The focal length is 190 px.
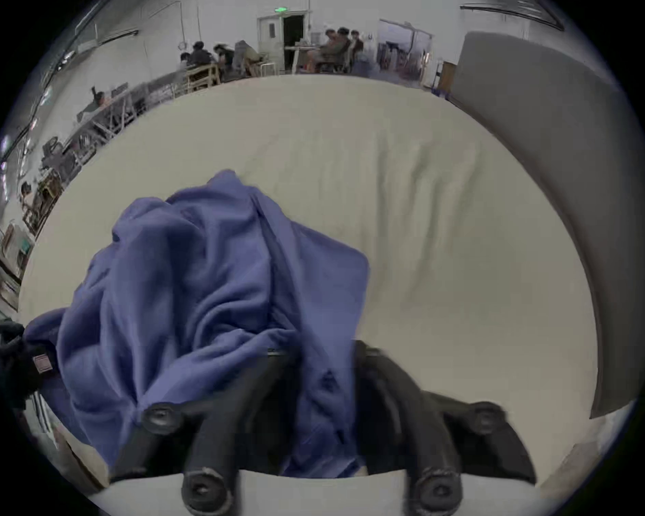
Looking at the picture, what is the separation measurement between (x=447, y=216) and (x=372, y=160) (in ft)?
0.387

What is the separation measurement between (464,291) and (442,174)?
0.175m

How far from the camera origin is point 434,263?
0.153m

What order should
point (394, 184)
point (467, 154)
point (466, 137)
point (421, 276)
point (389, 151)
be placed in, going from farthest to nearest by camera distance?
point (466, 137)
point (467, 154)
point (389, 151)
point (394, 184)
point (421, 276)

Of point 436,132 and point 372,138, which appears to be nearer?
point 372,138

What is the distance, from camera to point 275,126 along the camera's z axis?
0.280 meters

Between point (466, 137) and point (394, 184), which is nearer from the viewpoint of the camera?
point (394, 184)

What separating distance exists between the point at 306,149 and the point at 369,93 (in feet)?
1.572

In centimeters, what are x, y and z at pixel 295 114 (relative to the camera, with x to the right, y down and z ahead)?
(-5.4, -28.5, 31.5)

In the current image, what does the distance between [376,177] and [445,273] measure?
131 mm

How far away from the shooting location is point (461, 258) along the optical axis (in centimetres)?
15.7

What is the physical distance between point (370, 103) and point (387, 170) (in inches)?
13.57

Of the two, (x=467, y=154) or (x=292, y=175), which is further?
(x=467, y=154)

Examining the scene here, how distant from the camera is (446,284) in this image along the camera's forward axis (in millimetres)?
148

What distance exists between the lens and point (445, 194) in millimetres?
202

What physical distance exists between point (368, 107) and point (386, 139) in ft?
0.631

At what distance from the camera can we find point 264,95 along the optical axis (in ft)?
1.393

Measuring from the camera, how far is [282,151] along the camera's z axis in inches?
9.16

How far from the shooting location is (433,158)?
24.8 cm

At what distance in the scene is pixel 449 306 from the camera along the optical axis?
0.142 meters

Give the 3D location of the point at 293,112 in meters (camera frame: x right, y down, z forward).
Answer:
(-0.060, -0.299, 0.323)

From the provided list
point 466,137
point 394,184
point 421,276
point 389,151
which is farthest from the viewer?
point 466,137

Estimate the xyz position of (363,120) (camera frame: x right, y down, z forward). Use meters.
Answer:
(0.078, -0.263, 0.307)
